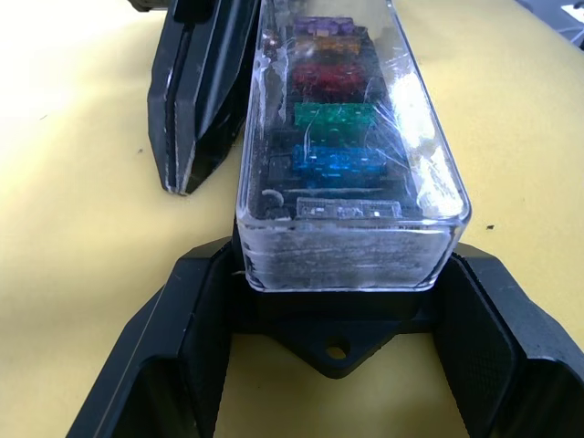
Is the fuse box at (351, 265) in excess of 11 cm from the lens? No
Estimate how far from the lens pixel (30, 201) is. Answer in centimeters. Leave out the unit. 12
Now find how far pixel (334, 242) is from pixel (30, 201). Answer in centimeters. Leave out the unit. 11
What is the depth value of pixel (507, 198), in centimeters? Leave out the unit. 12
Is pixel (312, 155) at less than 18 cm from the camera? Yes
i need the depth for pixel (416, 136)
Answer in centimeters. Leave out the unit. 8
